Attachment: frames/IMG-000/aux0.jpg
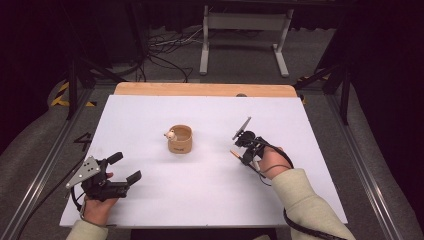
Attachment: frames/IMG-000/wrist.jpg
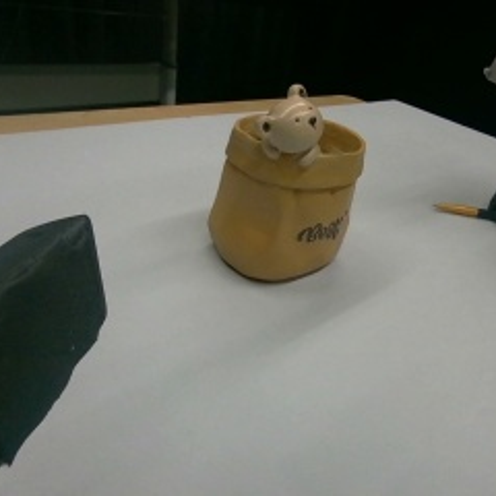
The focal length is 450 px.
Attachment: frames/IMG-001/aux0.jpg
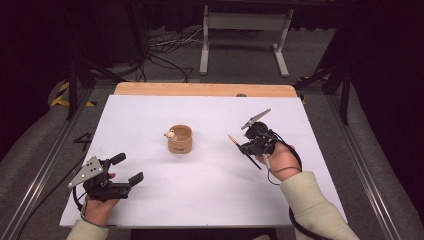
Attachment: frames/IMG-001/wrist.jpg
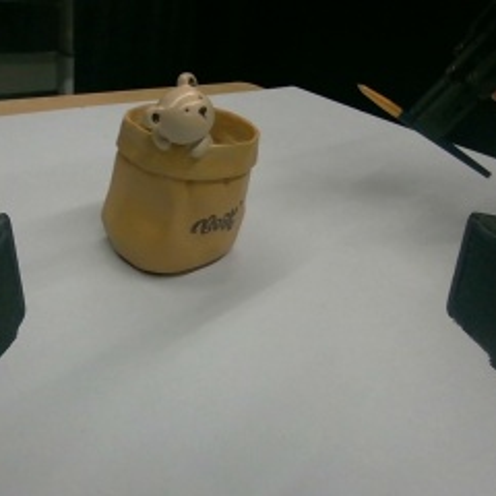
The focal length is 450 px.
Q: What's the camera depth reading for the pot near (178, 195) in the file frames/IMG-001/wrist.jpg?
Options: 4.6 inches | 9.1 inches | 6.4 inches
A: 9.1 inches
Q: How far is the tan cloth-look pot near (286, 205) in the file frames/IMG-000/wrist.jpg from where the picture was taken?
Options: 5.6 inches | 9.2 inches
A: 9.2 inches
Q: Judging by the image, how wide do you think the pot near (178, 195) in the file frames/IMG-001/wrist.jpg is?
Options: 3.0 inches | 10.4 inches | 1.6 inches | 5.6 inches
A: 3.0 inches
